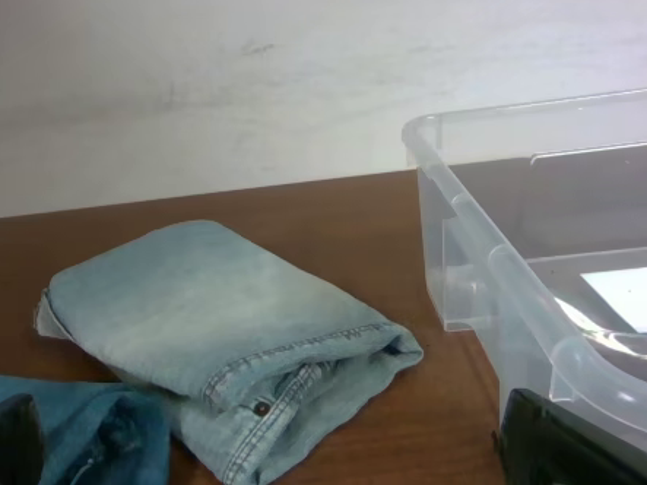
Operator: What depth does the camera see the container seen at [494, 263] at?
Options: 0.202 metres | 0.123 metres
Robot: 0.202 metres
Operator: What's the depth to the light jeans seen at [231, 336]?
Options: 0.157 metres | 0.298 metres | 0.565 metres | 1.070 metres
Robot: 0.298 metres
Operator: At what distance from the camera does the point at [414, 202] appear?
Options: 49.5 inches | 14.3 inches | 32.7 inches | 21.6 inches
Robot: 21.6 inches
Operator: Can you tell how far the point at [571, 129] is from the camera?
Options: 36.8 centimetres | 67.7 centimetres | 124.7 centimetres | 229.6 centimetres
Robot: 36.8 centimetres
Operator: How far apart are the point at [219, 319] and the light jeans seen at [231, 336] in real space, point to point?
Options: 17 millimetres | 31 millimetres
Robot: 31 millimetres
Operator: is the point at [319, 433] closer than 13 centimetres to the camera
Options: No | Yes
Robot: No
